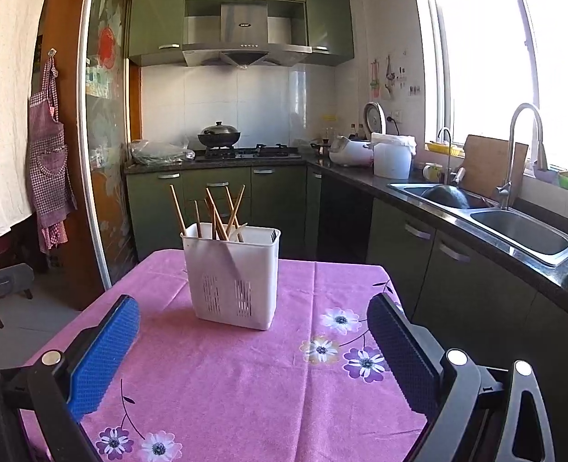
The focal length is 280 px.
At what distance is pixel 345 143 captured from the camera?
1.57 meters

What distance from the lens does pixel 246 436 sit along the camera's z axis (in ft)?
0.83

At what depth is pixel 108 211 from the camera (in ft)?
4.64

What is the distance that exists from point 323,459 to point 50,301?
2.03 metres

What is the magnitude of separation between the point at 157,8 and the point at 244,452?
236.9cm

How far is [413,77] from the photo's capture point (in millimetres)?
1434

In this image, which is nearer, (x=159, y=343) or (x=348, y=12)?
(x=159, y=343)

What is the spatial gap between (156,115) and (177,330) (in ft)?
7.08

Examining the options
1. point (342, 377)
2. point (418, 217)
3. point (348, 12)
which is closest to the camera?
point (342, 377)

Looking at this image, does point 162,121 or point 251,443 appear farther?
point 162,121

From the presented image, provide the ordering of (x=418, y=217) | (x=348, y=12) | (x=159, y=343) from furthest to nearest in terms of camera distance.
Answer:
(x=348, y=12), (x=418, y=217), (x=159, y=343)

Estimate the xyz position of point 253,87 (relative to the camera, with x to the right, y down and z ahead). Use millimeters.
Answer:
(-236, -1219, 2172)

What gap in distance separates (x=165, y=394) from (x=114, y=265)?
1.45m

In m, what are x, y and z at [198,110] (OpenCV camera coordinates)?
(-0.698, -1.003, 2.119)

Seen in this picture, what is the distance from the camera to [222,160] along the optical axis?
6.010 feet

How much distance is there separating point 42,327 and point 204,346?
5.164ft

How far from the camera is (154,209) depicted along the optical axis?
1802mm

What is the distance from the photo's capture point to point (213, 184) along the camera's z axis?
6.040 ft

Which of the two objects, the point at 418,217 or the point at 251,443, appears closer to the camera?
the point at 251,443

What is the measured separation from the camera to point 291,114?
7.641 feet

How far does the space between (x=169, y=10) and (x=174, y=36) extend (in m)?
0.23

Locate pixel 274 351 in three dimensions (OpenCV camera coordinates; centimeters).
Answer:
(-1.0, 18.0, 39.4)

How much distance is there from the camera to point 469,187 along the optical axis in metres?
1.10
